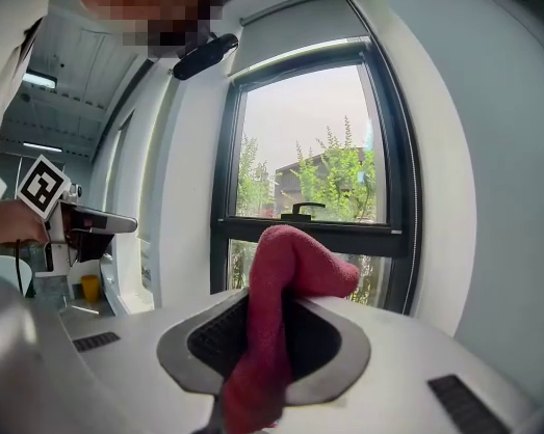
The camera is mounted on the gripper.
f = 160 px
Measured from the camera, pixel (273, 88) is 28 in away.
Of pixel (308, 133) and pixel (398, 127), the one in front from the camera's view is pixel (398, 127).
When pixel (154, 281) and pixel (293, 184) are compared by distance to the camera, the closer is pixel (154, 281).
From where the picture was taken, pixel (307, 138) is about 26 in away.
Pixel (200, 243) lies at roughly 25 in from the camera.
